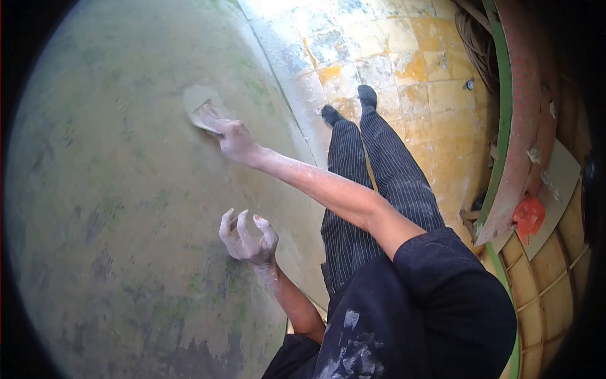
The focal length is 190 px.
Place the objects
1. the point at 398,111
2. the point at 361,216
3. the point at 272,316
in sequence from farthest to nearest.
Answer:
the point at 398,111
the point at 272,316
the point at 361,216

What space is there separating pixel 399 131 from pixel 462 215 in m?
1.144

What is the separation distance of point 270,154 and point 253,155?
0.105 feet

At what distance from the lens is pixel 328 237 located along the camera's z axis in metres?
0.595

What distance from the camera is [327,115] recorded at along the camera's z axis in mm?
1002

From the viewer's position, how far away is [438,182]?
1235 millimetres

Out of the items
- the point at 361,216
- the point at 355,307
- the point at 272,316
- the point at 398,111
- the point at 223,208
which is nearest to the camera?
the point at 355,307

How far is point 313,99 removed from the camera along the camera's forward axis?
37.77 inches

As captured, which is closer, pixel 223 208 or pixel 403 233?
pixel 403 233

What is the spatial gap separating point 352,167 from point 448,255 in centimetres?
66.2

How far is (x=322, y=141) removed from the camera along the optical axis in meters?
1.140

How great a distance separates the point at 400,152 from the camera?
643mm

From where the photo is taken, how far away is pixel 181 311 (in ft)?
0.647

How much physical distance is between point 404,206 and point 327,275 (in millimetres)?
290

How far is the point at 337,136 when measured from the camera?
0.969 meters

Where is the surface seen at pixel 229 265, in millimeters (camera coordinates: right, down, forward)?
(-132, 122, 326)

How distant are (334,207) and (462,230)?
2.062m

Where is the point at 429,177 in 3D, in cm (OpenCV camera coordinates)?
(96.9, -16.3, 122.8)

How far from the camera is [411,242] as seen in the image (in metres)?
0.213

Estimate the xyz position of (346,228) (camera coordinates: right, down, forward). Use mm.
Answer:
(129, 84, 536)

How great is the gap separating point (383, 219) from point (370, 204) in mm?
35

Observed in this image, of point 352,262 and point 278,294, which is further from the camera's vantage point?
point 352,262
